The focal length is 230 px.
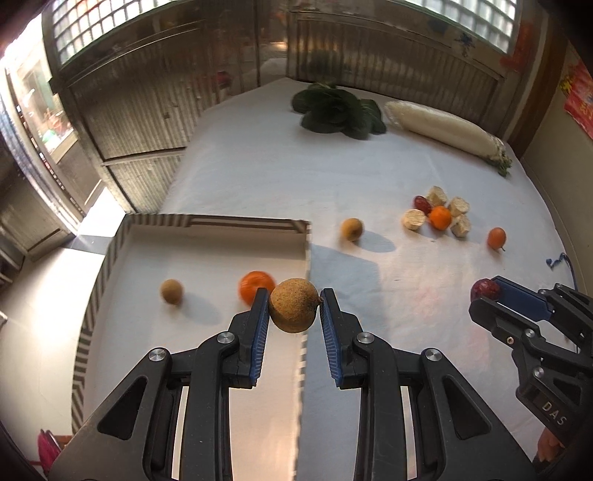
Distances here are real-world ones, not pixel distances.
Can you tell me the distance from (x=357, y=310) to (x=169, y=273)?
0.20m

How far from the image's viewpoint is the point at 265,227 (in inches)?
8.98

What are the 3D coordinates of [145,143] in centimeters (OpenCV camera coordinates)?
(-55.3, -36.7, 66.0)

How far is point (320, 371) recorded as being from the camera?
0.18 metres

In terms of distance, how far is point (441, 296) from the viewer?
0.21m

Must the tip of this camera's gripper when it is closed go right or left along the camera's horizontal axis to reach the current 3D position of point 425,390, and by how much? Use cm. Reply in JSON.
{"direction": "right", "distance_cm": 4.3}

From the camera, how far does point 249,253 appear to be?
9.35 inches

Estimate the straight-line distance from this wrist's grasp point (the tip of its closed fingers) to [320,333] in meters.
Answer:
0.09

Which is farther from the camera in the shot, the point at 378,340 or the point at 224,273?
the point at 224,273

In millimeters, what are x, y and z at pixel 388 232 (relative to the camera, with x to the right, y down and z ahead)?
(114, -11, 257)

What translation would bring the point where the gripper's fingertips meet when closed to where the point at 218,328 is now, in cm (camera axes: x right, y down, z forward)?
(-7.0, 4.7, 6.4)

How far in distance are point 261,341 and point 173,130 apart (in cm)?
78.7

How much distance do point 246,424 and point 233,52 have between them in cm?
70.1

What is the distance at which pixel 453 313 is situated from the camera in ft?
0.66

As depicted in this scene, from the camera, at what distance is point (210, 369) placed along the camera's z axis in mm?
62

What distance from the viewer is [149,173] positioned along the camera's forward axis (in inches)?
31.11

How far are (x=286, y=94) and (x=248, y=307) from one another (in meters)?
0.47

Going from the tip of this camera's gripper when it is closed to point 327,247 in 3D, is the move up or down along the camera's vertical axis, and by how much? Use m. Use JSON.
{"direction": "up", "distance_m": 0.029}

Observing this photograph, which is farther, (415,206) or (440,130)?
(440,130)

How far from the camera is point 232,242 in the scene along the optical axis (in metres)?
0.24

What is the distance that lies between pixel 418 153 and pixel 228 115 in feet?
1.26

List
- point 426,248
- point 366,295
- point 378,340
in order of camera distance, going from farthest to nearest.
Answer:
1. point 426,248
2. point 366,295
3. point 378,340

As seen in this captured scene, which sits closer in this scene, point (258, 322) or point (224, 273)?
point (258, 322)

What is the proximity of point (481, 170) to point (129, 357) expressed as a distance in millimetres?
659

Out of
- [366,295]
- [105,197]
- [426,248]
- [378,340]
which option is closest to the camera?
[378,340]

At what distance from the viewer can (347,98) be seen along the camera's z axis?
1.087ft

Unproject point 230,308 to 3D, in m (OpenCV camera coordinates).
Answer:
(-0.061, 0.064, 0.206)
